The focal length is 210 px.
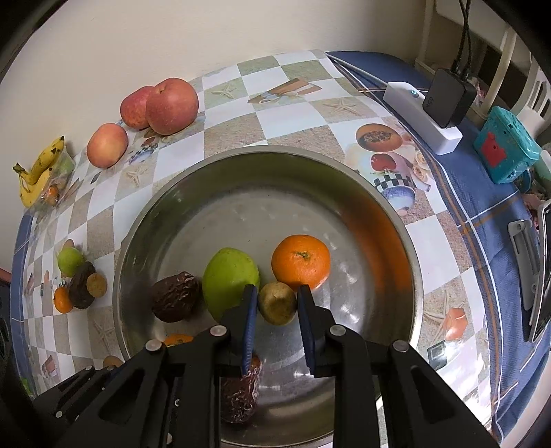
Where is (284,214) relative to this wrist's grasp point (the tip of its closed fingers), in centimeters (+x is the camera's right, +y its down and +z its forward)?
(0.7, -5.4, 3.9)

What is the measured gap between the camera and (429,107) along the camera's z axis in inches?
6.05

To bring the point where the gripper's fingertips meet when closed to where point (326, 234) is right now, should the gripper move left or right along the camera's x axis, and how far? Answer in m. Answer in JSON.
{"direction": "right", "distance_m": 0.039}

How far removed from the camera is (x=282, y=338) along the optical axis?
139mm

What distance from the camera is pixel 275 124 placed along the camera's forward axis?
19.7 cm

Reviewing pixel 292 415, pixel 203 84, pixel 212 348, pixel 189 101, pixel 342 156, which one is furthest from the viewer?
pixel 203 84

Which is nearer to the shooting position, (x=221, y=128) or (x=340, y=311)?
(x=340, y=311)

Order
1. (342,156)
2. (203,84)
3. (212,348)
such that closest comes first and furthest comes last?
(212,348)
(342,156)
(203,84)

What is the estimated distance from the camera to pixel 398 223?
0.122m

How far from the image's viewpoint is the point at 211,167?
6.37 inches

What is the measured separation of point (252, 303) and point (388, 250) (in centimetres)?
9.6

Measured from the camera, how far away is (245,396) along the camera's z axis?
0.106 m

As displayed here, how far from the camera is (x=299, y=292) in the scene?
4.37 inches

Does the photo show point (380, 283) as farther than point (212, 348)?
Yes

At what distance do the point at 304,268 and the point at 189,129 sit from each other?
8.99 inches

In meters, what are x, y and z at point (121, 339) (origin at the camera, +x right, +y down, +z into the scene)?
(-0.121, 0.081, 0.120)

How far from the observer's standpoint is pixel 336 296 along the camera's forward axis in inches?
5.63

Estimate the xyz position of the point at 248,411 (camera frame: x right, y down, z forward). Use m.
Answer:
(-0.017, 0.114, 0.102)

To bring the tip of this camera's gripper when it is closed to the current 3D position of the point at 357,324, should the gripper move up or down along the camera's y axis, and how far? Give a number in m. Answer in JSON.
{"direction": "down", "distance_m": 0.025}

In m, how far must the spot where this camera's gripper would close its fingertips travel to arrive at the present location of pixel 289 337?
0.037

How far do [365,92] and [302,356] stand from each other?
0.316 metres

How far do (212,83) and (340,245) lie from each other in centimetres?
31.7

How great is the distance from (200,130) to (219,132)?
1.25 inches

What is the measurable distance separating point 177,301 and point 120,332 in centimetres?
6.3

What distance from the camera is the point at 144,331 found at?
0.454 ft

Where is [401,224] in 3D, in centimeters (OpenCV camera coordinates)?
(8.3, -0.8, 12.2)
